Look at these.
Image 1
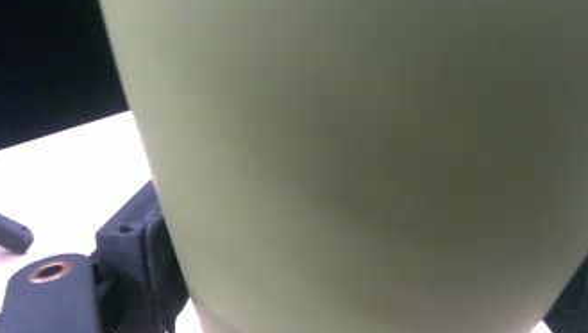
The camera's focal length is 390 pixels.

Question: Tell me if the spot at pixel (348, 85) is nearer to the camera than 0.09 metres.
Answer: yes

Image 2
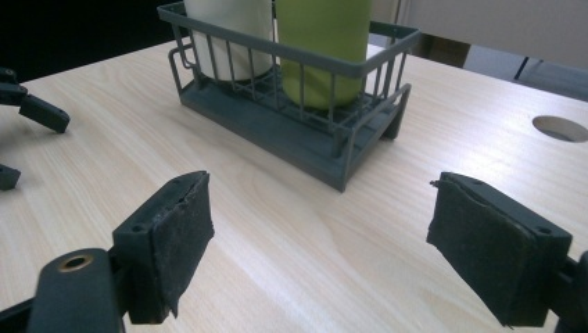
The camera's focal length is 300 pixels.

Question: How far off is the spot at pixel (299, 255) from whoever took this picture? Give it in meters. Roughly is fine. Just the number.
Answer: 0.20

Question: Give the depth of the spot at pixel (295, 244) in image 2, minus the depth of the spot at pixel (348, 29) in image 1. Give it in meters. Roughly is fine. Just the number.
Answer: 0.17

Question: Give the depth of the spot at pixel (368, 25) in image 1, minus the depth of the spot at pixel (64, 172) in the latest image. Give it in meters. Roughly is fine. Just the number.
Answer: -0.24

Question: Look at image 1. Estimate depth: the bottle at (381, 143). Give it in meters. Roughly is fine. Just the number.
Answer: 0.04

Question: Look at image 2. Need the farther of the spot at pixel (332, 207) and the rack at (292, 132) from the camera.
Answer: rack at (292, 132)

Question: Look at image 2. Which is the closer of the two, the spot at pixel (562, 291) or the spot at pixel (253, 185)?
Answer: spot at pixel (562, 291)

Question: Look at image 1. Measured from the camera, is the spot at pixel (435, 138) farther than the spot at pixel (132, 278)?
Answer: no

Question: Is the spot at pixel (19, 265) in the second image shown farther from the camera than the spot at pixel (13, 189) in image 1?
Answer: no

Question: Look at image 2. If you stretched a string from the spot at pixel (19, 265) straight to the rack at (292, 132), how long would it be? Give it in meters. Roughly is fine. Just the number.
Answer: 0.22

